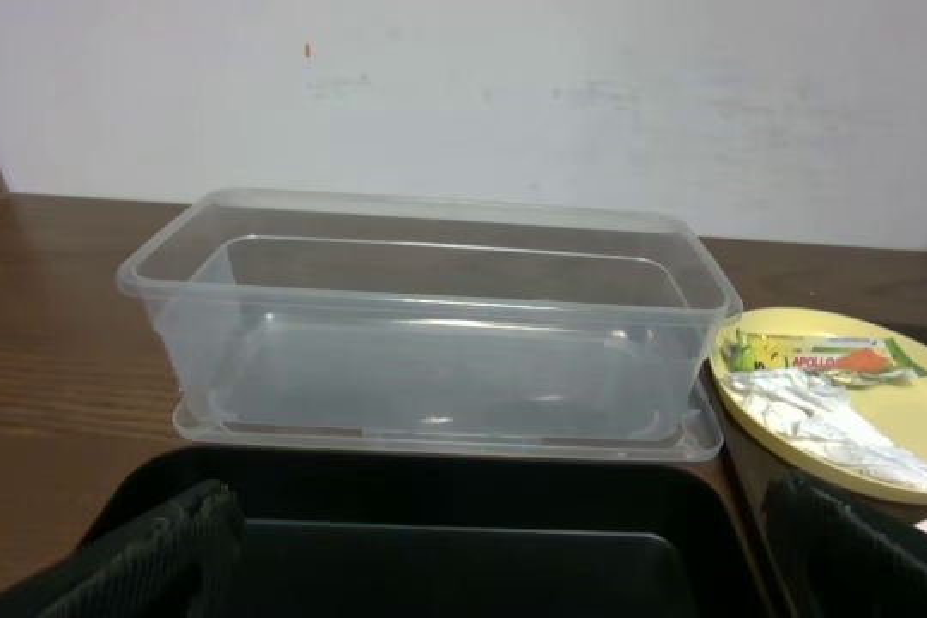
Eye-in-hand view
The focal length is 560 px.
(1) How far is it from the fingertips to the black tray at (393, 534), in cm? No need to be exact. Answer in a sentence.
Solution: The black tray is 20 centimeters away.
